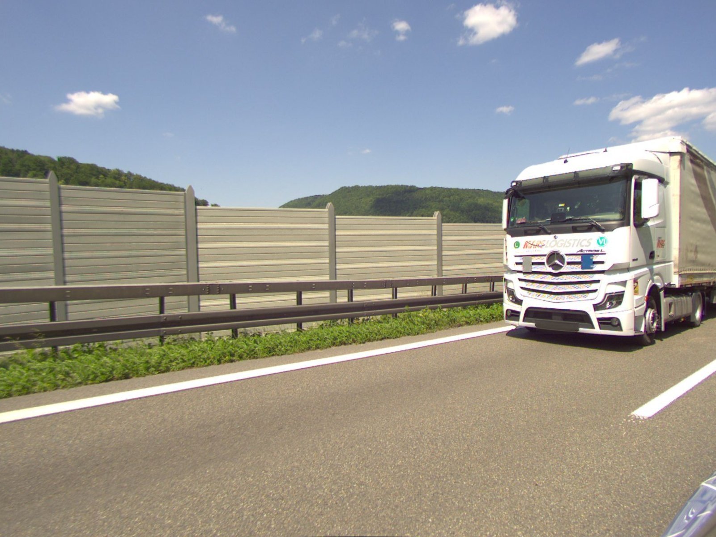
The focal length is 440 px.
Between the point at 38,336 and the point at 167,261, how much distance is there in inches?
239

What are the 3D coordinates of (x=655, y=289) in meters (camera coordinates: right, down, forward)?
(5.94, 0.40, 8.88)

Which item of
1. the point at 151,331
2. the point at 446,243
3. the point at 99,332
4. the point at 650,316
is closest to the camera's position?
the point at 99,332

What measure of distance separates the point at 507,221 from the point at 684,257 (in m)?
3.71

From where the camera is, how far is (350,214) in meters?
13.7

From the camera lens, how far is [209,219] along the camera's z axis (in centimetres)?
1189

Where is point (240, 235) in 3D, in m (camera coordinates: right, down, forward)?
(-3.24, -0.88, 12.26)

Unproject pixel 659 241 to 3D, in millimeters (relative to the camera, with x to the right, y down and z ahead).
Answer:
(5638, -480, 8297)

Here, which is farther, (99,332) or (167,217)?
(167,217)

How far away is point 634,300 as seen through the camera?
7578 millimetres

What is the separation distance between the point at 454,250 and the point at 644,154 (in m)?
7.88

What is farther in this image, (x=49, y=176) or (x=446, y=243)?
(x=446, y=243)

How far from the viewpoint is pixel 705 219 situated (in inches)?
417

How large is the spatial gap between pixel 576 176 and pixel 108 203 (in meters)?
10.2

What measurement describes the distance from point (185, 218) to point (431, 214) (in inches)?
307

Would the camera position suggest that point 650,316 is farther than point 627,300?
Yes

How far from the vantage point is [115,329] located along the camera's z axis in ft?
20.3

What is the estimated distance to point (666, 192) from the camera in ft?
28.6

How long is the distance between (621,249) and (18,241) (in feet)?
38.8

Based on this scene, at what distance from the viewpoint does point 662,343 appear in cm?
814

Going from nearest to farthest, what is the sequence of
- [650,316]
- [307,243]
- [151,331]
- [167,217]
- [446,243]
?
1. [151,331]
2. [650,316]
3. [167,217]
4. [307,243]
5. [446,243]

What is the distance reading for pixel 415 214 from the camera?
14732 millimetres

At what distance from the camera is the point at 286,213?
12.8m
